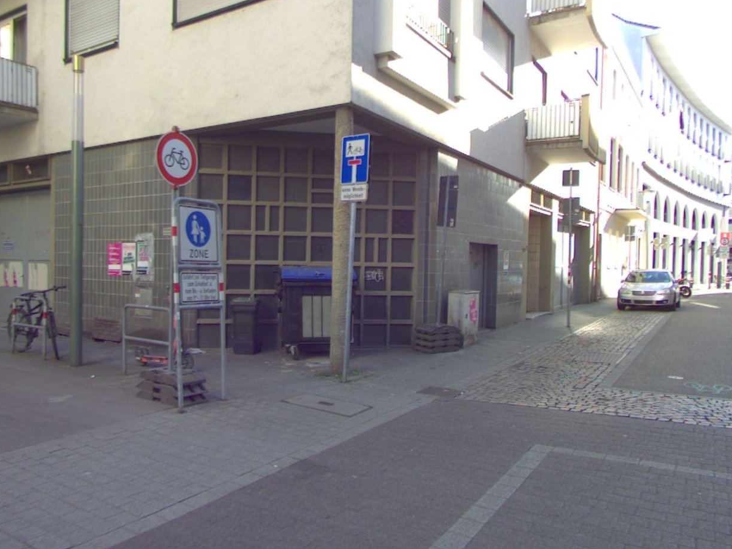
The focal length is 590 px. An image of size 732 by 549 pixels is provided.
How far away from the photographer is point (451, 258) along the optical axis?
38.6 ft

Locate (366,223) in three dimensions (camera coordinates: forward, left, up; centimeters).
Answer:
(1077, 2, 88)

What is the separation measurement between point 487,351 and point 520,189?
6.05m

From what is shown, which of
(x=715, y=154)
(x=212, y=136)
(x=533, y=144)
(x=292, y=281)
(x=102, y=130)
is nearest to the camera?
(x=292, y=281)

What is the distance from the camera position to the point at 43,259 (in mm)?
12589

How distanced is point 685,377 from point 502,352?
291 cm

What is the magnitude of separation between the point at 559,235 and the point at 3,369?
1644 centimetres

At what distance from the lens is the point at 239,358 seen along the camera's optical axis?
30.1 ft

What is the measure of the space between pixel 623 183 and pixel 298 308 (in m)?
25.7

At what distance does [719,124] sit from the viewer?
209 ft

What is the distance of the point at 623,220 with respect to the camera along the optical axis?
31219 millimetres

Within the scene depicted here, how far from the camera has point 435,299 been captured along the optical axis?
1115cm

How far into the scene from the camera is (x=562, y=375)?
8798 mm

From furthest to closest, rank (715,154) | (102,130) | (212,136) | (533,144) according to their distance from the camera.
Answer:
(715,154)
(533,144)
(102,130)
(212,136)

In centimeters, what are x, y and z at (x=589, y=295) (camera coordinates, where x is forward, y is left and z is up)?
(2530, -881, -80)

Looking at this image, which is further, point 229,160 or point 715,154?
point 715,154

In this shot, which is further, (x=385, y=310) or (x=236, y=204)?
(x=385, y=310)

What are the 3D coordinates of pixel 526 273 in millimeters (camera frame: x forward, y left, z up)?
(16403, -4160, 25)

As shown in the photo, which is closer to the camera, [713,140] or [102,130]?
[102,130]

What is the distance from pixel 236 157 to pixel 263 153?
0.49 meters

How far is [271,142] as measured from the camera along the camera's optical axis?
10.3 m

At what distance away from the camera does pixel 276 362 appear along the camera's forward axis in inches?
351

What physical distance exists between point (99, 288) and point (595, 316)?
13.7m
